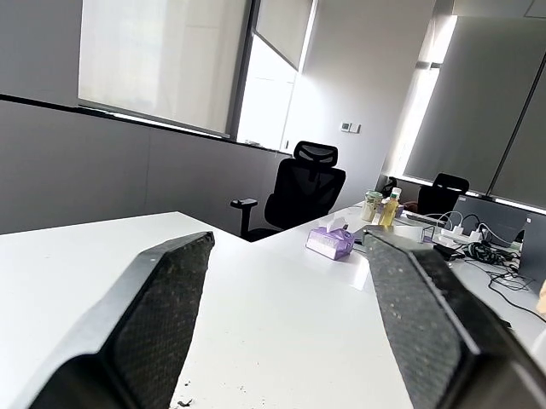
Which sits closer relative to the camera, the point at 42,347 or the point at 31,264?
the point at 42,347

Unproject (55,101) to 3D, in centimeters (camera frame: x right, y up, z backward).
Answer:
(-81.1, 42.7, -91.9)

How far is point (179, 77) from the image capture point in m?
1.431

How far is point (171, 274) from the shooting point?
71mm

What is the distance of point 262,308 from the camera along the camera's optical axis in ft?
1.387

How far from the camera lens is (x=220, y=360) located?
307mm

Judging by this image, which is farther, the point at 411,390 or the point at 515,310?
the point at 515,310

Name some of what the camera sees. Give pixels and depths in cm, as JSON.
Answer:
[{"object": "purple tissue box", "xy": [328, 242], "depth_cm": 69.6}]

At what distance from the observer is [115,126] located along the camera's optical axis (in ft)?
3.606

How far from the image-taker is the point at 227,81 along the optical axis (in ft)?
5.680

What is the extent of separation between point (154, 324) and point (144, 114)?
1.545 m

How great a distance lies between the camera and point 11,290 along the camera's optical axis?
0.332m

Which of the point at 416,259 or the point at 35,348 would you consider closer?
the point at 416,259

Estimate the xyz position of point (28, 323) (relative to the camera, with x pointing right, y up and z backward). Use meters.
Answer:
(-0.291, -0.117, -0.293)

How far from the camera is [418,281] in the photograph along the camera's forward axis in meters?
0.064

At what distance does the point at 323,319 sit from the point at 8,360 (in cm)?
38.6

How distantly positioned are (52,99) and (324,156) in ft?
4.571

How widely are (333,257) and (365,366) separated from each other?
1.163 feet
